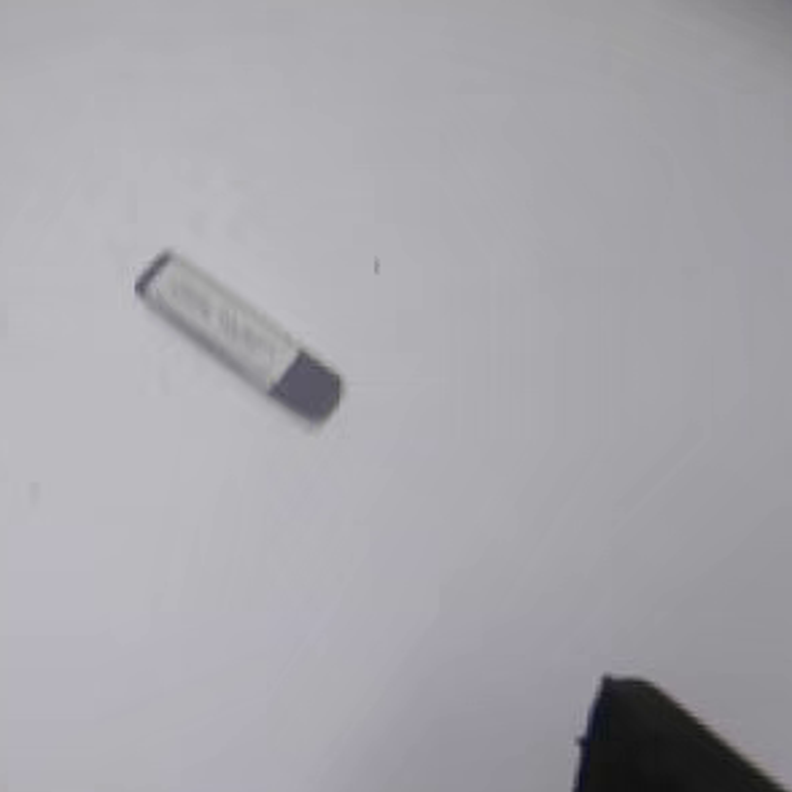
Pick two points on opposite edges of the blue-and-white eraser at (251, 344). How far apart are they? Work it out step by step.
Physical span: about 6.3 cm
Opposite edges: (151, 268), (335, 408)
Apparent span = sqrt((335 - 151)^2 + (408 - 268)^2) = 231 px
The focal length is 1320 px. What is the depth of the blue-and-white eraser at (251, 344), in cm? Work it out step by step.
Distance from the camera = focal length * physical span / apparent span = 1320 * 6.3 / 231 = 36.0 cm
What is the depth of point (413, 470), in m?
0.366
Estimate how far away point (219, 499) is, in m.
0.363
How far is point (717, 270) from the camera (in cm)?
37.5
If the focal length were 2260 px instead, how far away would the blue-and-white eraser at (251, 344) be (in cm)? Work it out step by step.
Distance from the camera = focal length * physical span / apparent span = 2260 * 6.3 / 231 = 61.6 cm
